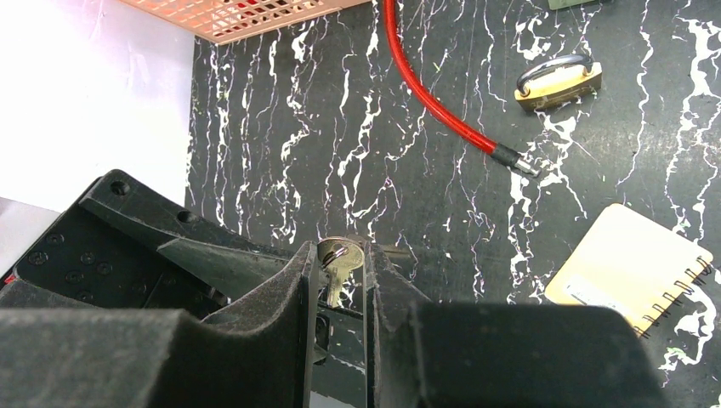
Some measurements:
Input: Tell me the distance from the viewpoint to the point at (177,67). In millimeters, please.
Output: about 689 mm
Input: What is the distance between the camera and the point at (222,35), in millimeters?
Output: about 590 mm
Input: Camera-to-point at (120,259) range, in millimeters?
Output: about 177 mm
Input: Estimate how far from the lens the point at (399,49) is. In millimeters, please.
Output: about 438 mm
